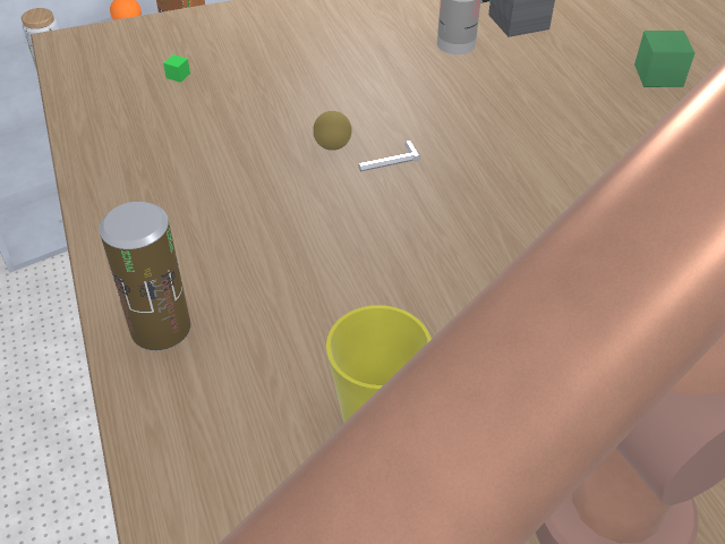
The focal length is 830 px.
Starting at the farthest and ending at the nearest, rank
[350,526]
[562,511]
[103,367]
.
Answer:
[103,367] > [562,511] > [350,526]

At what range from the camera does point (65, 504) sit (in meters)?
1.631

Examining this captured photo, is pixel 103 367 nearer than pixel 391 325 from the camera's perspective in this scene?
No

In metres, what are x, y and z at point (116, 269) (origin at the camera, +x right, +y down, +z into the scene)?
(-0.194, -0.002, 0.656)

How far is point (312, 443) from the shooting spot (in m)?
0.666

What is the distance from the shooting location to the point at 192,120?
3.152 feet

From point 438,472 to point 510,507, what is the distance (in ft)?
0.079

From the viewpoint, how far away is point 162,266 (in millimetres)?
661

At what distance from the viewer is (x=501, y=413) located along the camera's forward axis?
9.50 inches

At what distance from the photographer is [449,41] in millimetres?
1051

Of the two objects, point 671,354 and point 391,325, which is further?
point 391,325

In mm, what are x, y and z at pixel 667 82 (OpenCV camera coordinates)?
(370, -230, 1010)

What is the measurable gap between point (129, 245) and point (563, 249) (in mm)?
440

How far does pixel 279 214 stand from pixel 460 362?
0.616 m

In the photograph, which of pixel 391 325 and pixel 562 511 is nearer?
pixel 562 511

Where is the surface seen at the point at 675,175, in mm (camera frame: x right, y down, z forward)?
(100, -31, 264)

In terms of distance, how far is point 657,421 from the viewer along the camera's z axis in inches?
18.20

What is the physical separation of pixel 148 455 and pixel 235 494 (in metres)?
0.079

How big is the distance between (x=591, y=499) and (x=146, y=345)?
387mm

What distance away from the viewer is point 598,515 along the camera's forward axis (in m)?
0.565

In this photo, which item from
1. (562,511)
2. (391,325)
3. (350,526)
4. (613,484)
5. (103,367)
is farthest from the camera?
(103,367)

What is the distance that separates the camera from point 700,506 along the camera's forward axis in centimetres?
63.2

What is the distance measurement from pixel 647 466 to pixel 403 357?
0.772 ft
